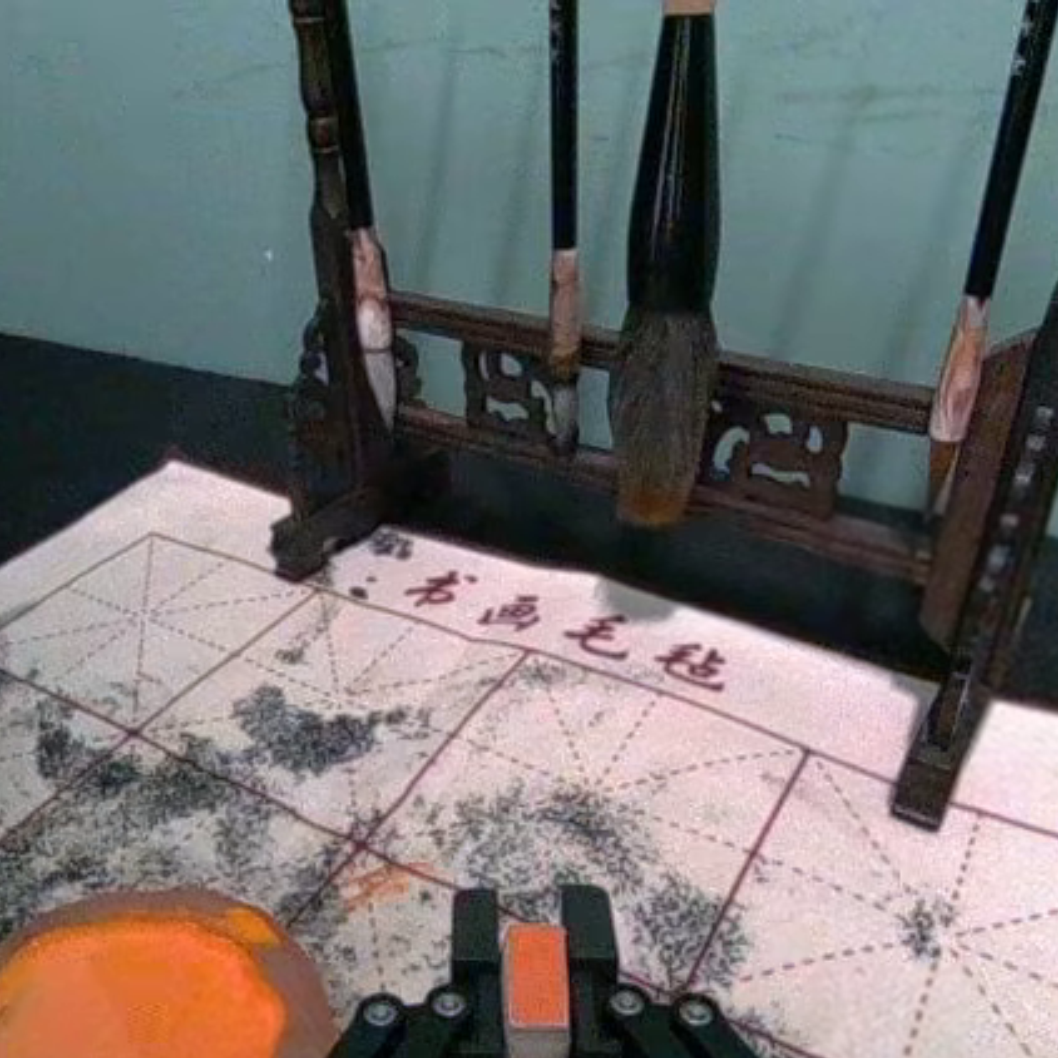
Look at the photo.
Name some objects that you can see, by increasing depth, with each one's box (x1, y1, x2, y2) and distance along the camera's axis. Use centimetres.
1. calligraphy brush: [609, 0, 720, 526]; 28.1 cm
2. calligraphy brush: [549, 0, 582, 456]; 30.6 cm
3. calligraphy brush: [328, 0, 396, 426]; 36.1 cm

